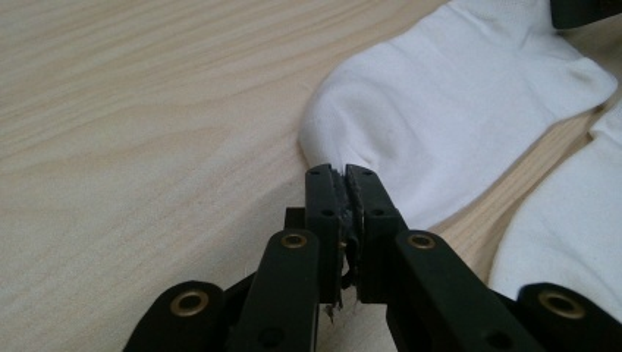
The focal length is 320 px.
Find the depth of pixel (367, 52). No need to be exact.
The depth of pixel (367, 52) is 6 in.
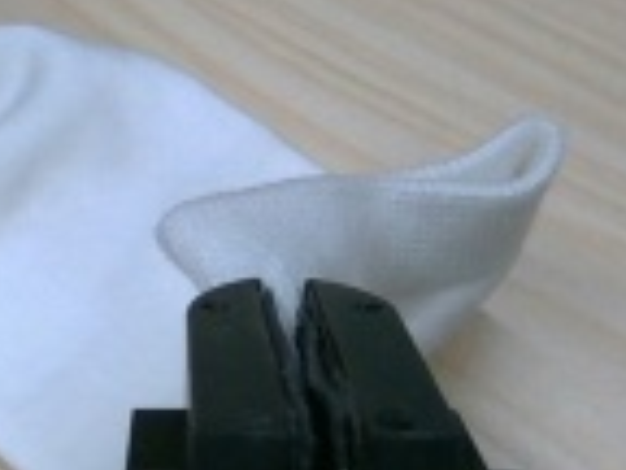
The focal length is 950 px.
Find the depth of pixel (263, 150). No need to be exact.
The depth of pixel (263, 150) is 7 in.
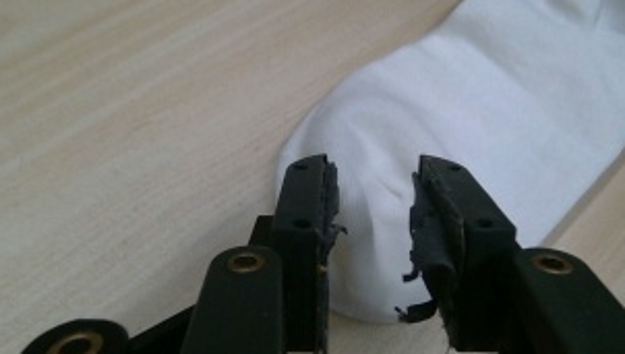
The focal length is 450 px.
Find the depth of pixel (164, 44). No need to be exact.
The depth of pixel (164, 44) is 6 in.
